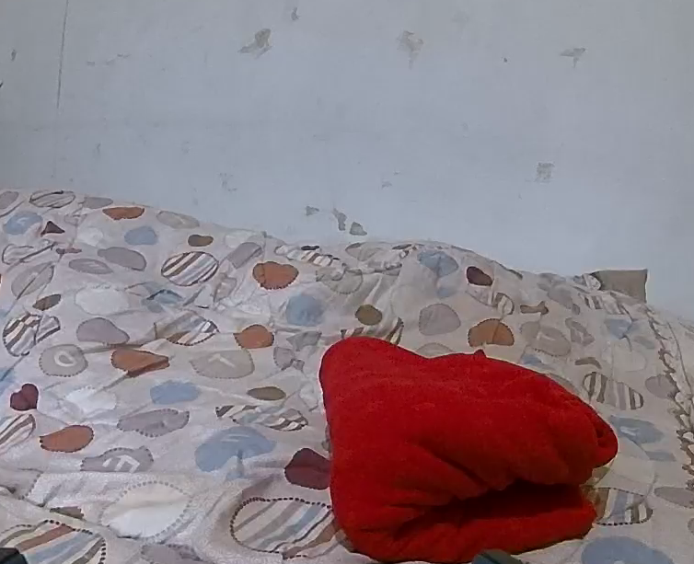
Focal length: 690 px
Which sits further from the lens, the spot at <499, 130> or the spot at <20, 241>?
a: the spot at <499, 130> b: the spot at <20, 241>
a
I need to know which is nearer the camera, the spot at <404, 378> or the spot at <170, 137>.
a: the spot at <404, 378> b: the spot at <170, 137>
a
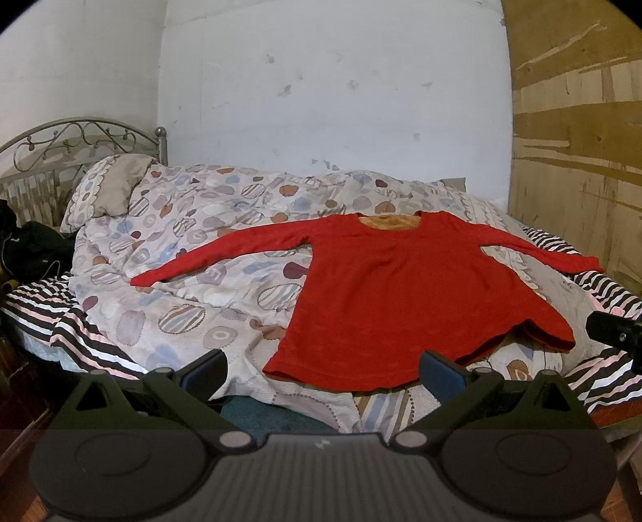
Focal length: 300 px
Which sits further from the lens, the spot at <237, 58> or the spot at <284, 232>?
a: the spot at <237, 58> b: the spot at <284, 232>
a
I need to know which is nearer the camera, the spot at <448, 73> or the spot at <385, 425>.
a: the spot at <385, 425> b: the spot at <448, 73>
a
